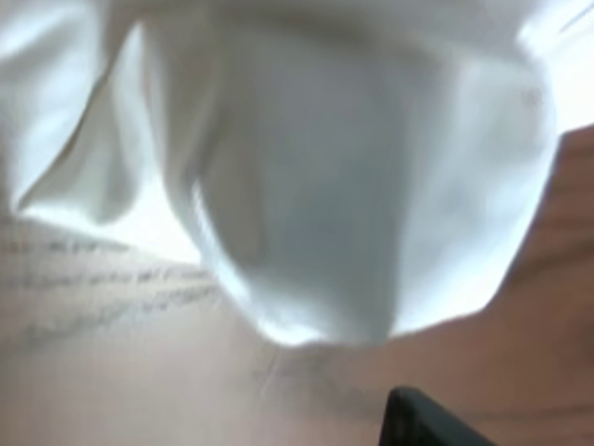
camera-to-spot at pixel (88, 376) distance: 17.2cm
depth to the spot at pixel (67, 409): 17.7cm
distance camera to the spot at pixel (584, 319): 21.7cm
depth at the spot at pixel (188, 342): 17.6cm
